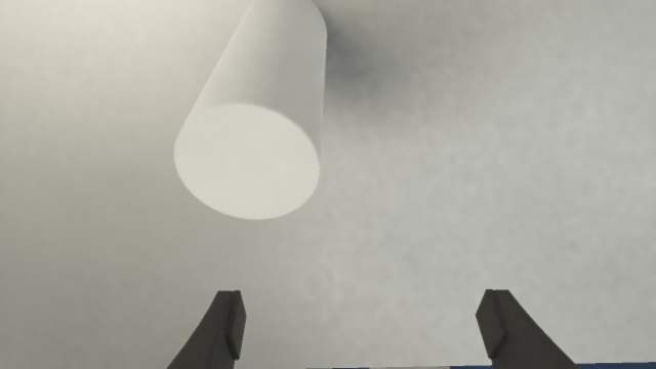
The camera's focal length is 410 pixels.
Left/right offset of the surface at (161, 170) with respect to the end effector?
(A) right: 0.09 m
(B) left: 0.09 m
(B) left: 0.09 m
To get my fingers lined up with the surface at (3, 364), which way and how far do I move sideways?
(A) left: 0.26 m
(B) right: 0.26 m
(A) left: 0.26 m
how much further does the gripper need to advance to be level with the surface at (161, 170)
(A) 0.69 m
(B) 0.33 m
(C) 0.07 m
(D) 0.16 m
(C) 0.07 m
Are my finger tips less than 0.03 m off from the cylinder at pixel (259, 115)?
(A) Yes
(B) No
(B) No
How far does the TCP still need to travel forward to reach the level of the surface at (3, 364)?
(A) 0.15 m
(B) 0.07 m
(B) 0.07 m
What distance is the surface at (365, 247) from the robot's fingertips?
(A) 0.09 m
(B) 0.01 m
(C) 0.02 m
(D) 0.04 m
(A) 0.09 m
